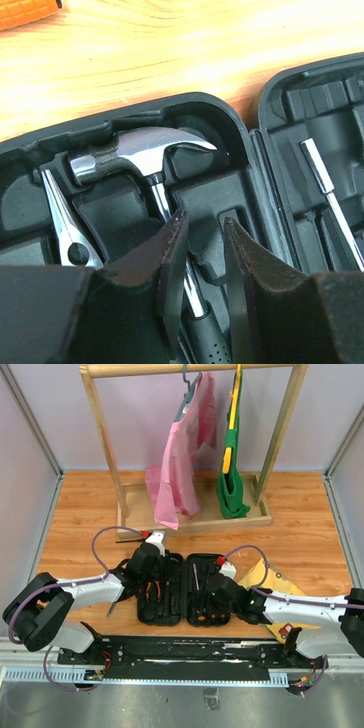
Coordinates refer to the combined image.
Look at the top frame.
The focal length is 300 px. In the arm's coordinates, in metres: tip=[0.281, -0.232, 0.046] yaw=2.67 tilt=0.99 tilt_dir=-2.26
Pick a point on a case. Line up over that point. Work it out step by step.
Case: pixel (213, 193)
Spot straight below the gripper: (199, 220)
Gap right in the image ≈ 0.007 m
Gap up in the image ≈ 0.014 m
Image right, in the arm's axes = (cos(yaw), sin(yaw)) = (cos(2.67), sin(2.67)) = (-0.891, 0.454)
Image up, in the arm's axes = (-sin(yaw), cos(yaw)) = (-0.454, -0.891)
Move = gap right * image right + gap up * image up = 0.007 * (-0.891, 0.454) + 0.014 * (-0.454, -0.891) = (-0.013, -0.009) m
New position = tip + move = (0.281, -0.232) + (-0.013, -0.009) = (0.268, -0.241) m
Length of the move = sqrt((-0.013)^2 + (-0.009)^2) = 0.016 m
Lined up to begin with (within 0.02 m)? 0.016 < 0.02, so yes
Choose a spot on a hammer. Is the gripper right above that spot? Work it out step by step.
Hammer: pixel (145, 155)
Spot straight below the gripper: (199, 220)
Gap right in the image ≈ -0.030 m
Gap up in the image ≈ 0.033 m
Image right, in the arm's axes = (cos(yaw), sin(yaw)) = (cos(2.67), sin(2.67)) = (-0.891, 0.454)
Image up, in the arm's axes = (-sin(yaw), cos(yaw)) = (-0.454, -0.891)
Move = gap right * image right + gap up * image up = -0.030 * (-0.891, 0.454) + 0.033 * (-0.454, -0.891) = (0.012, -0.043) m
New position = tip + move = (0.281, -0.232) + (0.012, -0.043) = (0.293, -0.275) m
Length of the move = sqrt(0.012^2 + (-0.043)^2) = 0.045 m
Lined up (within 0.02 m)? 0.045 >= 0.02, so no
